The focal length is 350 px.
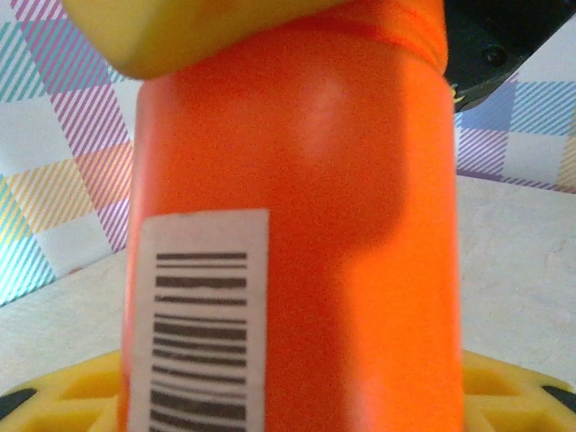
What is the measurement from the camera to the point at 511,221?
516 millimetres

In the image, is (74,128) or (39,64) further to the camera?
(74,128)

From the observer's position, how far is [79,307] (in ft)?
1.51

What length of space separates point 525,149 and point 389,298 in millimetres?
747

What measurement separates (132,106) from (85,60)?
0.09m

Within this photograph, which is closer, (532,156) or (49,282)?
(49,282)

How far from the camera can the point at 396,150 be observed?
0.173 feet

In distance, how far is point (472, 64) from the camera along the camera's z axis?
0.09 m

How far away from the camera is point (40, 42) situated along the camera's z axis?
456 millimetres

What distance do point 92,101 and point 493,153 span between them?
2.346 ft

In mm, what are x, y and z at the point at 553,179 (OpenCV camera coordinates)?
(488, -68, 630)

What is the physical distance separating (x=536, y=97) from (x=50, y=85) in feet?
2.50

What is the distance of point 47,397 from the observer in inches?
2.37

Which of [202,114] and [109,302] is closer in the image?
[202,114]

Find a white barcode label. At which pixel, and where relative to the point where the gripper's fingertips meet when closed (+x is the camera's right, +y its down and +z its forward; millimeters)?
(200, 325), offset (-13, -20, -43)

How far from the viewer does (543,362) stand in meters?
0.31

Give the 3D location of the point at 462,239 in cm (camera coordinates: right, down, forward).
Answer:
(25.1, 3.2, 49.2)

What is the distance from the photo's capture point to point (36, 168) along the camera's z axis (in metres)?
0.48
